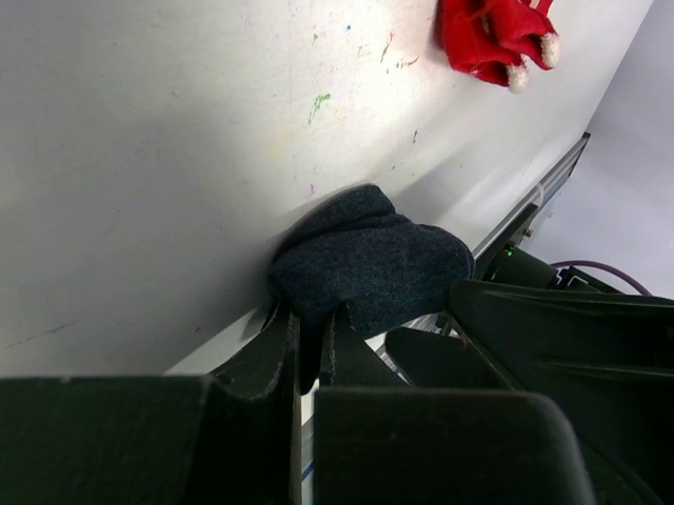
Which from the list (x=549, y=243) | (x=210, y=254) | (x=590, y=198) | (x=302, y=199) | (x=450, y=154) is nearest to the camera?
(x=210, y=254)

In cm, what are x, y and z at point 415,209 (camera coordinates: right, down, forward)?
(4.3, -2.4, 21.9)

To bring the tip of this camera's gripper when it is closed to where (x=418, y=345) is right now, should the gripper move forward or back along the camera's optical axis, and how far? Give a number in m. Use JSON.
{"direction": "forward", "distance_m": 0.050}

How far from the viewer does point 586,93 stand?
414 millimetres

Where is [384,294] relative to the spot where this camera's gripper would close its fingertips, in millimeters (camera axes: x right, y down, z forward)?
(23, -4, -6)

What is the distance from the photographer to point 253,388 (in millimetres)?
69

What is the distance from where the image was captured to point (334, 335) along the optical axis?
0.102 meters

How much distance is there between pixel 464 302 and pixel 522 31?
92mm

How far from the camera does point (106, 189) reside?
83mm

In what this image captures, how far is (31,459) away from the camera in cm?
3.0

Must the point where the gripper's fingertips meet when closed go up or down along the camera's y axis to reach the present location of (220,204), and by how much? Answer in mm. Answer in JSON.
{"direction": "up", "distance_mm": 31}

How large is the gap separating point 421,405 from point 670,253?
0.745 metres

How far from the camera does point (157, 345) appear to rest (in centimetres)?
11.9

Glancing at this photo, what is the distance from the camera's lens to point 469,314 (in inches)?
5.33

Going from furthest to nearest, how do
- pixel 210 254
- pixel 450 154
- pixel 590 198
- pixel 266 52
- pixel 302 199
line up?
pixel 590 198, pixel 450 154, pixel 302 199, pixel 210 254, pixel 266 52

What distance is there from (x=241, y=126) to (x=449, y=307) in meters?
0.086

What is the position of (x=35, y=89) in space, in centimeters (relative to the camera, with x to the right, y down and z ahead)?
(-4.8, -2.6, 6.5)

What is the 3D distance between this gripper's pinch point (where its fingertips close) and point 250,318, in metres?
0.026

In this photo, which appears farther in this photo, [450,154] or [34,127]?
[450,154]

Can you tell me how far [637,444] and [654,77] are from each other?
0.554 meters

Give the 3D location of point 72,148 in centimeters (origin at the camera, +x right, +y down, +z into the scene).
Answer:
(-4.8, -1.9, 7.4)

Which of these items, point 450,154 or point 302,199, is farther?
point 450,154

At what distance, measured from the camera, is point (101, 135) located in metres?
0.076

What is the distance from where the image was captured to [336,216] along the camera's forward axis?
0.152 meters

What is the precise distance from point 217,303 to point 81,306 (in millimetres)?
43

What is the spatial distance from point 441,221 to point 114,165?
0.218 metres
